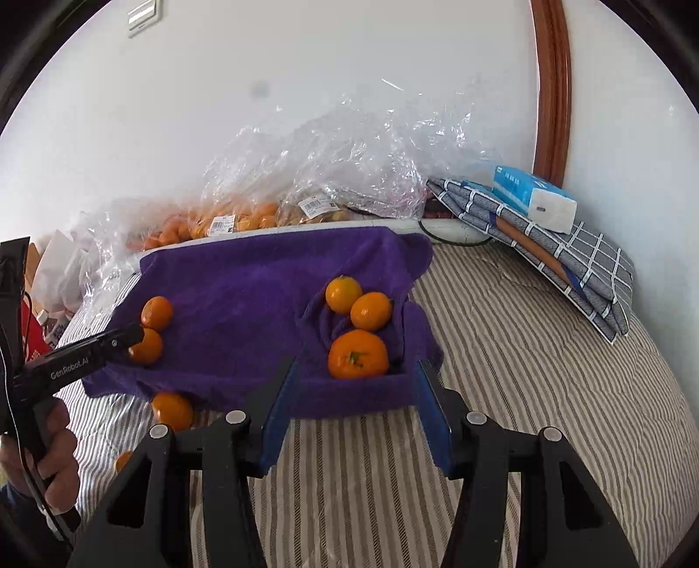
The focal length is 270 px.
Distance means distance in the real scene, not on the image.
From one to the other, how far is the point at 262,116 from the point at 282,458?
1.562 feet

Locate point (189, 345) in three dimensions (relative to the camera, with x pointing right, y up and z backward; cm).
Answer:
(-16.3, -4.8, -22.8)

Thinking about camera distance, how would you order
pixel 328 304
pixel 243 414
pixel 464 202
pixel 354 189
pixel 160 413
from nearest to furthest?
1. pixel 243 414
2. pixel 160 413
3. pixel 328 304
4. pixel 464 202
5. pixel 354 189

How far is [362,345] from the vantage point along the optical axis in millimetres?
176

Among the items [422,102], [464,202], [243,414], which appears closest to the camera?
[243,414]

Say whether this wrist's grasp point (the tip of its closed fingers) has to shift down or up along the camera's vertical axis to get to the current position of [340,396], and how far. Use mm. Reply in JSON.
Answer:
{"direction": "down", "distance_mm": 26}

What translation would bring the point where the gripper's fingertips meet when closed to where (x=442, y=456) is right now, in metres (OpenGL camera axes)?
(0.026, -0.014, 0.059)

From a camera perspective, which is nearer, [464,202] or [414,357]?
[414,357]

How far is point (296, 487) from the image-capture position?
0.139 meters

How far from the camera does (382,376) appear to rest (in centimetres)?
16.2

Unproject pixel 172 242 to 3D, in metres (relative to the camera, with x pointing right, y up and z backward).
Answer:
(-0.315, 0.094, -0.381)

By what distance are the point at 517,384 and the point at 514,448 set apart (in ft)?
0.483

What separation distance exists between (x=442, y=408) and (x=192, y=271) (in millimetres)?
343

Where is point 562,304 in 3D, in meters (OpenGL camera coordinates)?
(0.240, -0.009, -0.243)

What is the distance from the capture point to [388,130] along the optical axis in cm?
30.5

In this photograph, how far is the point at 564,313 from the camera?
23.2 cm

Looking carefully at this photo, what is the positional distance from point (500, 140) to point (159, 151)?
67.1cm

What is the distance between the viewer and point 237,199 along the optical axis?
40.2 centimetres

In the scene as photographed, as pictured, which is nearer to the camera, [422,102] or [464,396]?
[464,396]

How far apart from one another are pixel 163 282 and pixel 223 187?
0.203 meters

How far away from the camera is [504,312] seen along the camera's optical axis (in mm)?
244

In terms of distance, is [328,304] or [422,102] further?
[422,102]

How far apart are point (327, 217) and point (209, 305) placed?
0.198 meters

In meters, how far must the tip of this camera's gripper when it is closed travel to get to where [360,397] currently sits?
0.045

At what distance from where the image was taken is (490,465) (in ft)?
0.179

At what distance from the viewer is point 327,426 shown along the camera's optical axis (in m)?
0.174

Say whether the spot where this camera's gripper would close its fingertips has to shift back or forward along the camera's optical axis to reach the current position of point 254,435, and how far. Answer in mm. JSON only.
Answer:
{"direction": "back", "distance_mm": 60}
